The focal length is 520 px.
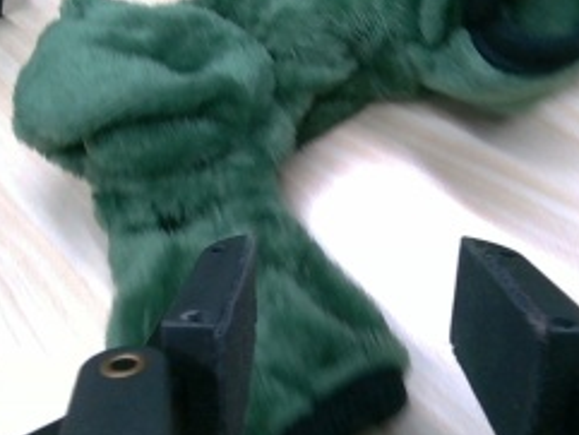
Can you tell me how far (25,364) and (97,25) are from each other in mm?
107

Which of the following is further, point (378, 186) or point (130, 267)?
point (378, 186)

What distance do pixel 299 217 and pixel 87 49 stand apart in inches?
3.27

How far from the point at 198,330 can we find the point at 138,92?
10.2cm

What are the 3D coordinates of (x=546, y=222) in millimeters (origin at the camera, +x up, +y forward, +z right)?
(-1, 155, 78)

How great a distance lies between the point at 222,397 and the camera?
0.233 feet

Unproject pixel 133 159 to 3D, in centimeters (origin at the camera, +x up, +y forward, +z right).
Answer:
(1.7, 15.6, -4.6)

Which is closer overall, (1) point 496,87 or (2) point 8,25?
(1) point 496,87

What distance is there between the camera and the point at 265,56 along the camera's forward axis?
6.63 inches

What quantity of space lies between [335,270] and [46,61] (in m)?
0.110

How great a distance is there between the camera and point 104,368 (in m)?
0.067

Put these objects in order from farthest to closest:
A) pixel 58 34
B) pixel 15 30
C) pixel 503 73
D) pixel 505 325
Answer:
pixel 15 30, pixel 58 34, pixel 503 73, pixel 505 325

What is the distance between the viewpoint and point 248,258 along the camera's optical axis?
92 mm

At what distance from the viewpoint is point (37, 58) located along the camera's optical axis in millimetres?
170

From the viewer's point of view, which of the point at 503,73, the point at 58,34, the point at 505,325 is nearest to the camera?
the point at 505,325

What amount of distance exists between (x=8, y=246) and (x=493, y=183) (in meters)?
0.169

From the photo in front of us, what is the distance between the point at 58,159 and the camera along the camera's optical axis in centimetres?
17.2

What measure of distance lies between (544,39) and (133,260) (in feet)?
0.419

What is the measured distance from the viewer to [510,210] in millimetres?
159

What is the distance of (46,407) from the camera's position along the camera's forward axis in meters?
0.152

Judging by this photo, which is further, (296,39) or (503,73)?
(296,39)

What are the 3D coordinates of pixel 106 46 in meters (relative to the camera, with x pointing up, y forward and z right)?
(0.052, 0.162, -0.055)

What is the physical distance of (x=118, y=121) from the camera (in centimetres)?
15.5
